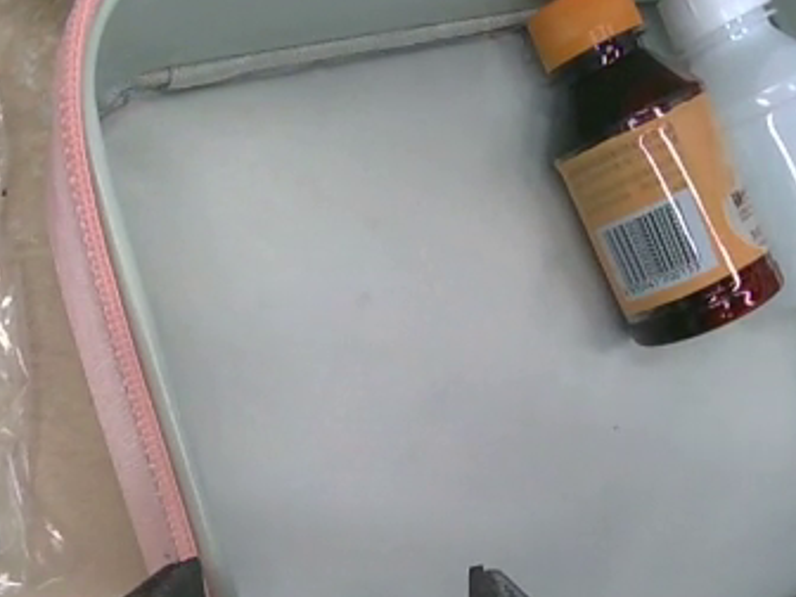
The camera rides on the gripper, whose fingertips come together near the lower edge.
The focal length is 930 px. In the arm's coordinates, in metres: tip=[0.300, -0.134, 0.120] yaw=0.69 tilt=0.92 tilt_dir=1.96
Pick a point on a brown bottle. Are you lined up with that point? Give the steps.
Brown bottle: pixel (645, 169)
Going straight down, the gripper lands at: (206, 532)
Offset right in the picture ≈ 0.111 m
Offset up in the picture ≈ 0.098 m
Picture right, in the arm's axes = (cos(yaw), sin(yaw)) = (cos(0.69), sin(0.69)) = (0.771, 0.637)
Picture up, in the arm's axes = (-sin(yaw), cos(yaw)) = (-0.637, 0.771)
Move = offset right * picture right + offset up * picture up = 0.111 * (0.771, 0.637) + 0.098 * (-0.637, 0.771) = (0.023, 0.146) m
New position = tip + move = (0.300, -0.134) + (0.023, 0.146) = (0.323, 0.012) m
Distance to move = sqrt(0.023^2 + 0.146^2) = 0.148 m
Lined up (within 0.02 m)? 0.148 >= 0.02, so no
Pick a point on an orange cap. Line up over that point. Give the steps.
Orange cap: pixel (593, 10)
Going straight down, the gripper lands at: (206, 532)
Offset right in the picture ≈ 0.097 m
Offset up in the picture ≈ 0.141 m
Picture right, in the arm's axes = (cos(yaw), sin(yaw)) = (cos(0.69), sin(0.69)) = (0.771, 0.637)
Picture up, in the arm's axes = (-sin(yaw), cos(yaw)) = (-0.637, 0.771)
Move = offset right * picture right + offset up * picture up = 0.097 * (0.771, 0.637) + 0.141 * (-0.637, 0.771) = (-0.015, 0.170) m
New position = tip + move = (0.300, -0.134) + (-0.015, 0.170) = (0.285, 0.036) m
Distance to move = sqrt((-0.015)^2 + 0.170^2) = 0.171 m
Lined up before the move (within 0.02 m)? 0.171 >= 0.02, so no
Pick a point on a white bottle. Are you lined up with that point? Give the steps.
White bottle: pixel (792, 145)
Going straight down, the gripper lands at: (206, 532)
Offset right in the picture ≈ 0.158 m
Offset up in the picture ≈ 0.110 m
Picture right, in the arm's axes = (cos(yaw), sin(yaw)) = (cos(0.69), sin(0.69)) = (0.771, 0.637)
Picture up, in the arm's axes = (-sin(yaw), cos(yaw)) = (-0.637, 0.771)
Move = offset right * picture right + offset up * picture up = 0.158 * (0.771, 0.637) + 0.110 * (-0.637, 0.771) = (0.052, 0.185) m
New position = tip + move = (0.300, -0.134) + (0.052, 0.185) = (0.352, 0.051) m
Distance to move = sqrt(0.052^2 + 0.185^2) = 0.192 m
Lined up (within 0.02 m)? 0.192 >= 0.02, so no
